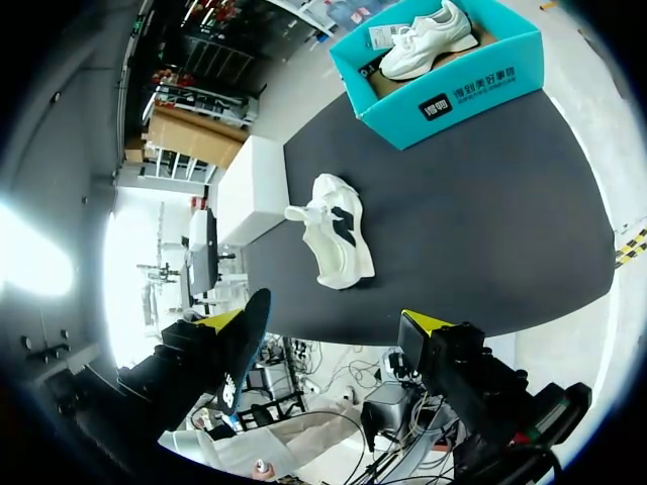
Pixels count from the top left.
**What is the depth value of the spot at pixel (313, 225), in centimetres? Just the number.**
46.7

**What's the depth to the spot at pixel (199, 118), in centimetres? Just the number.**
251.1

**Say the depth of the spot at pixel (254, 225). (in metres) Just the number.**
0.719

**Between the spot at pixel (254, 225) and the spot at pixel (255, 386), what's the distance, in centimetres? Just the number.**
177.7

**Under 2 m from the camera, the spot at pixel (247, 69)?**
No

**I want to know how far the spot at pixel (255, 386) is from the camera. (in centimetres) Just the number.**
162.2

